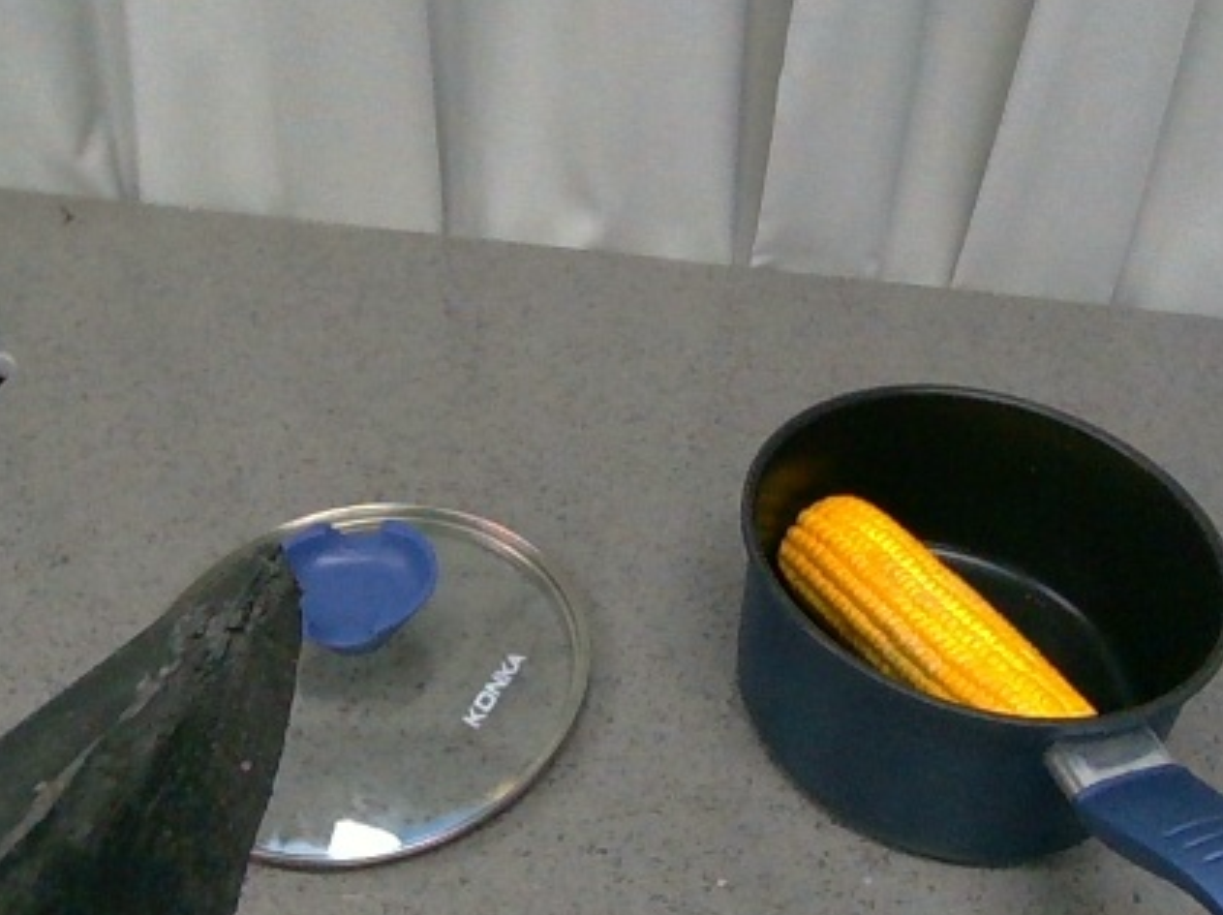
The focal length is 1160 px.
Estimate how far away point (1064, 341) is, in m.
0.68
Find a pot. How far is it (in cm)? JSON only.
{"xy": [1079, 533], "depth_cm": 47.1}
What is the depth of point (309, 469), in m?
0.54
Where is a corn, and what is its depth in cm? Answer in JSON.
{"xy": [896, 605], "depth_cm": 41.1}
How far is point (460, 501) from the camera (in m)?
0.53
